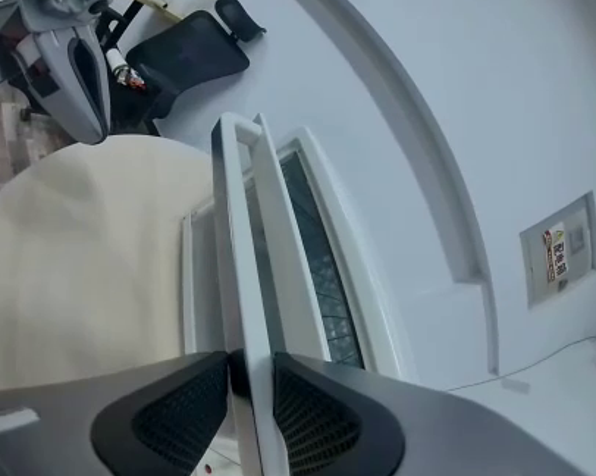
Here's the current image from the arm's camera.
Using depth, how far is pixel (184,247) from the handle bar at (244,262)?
Roughly 0.255 metres
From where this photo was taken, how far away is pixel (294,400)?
Roughly 0.086 metres
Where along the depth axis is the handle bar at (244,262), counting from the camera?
Roughly 0.121 metres
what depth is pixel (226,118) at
Roughly 0.173 metres
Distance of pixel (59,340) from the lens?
Roughly 0.133 metres
